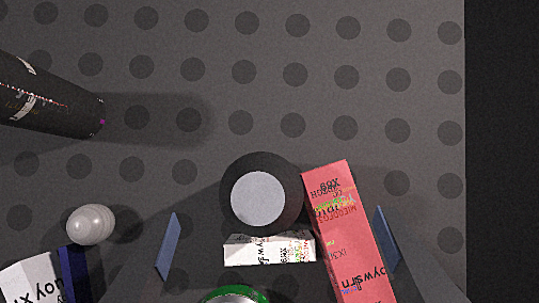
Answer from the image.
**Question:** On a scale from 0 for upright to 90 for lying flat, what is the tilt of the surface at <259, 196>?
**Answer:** Roughly 90°

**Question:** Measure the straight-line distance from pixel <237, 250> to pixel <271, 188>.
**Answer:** Roughly 4.5 inches

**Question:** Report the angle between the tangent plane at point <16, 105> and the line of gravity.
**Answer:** Roughly 0°

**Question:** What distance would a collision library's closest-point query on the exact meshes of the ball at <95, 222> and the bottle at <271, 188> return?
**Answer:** Roughly 4.8 inches

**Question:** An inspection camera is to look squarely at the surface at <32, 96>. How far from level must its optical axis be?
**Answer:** Roughly 0°

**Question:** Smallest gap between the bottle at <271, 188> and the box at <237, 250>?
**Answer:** Roughly 0.6 inches

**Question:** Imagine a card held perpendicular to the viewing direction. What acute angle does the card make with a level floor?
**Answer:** Roughly 6°

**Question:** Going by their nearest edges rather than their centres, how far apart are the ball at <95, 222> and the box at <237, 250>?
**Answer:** Roughly 4.5 inches

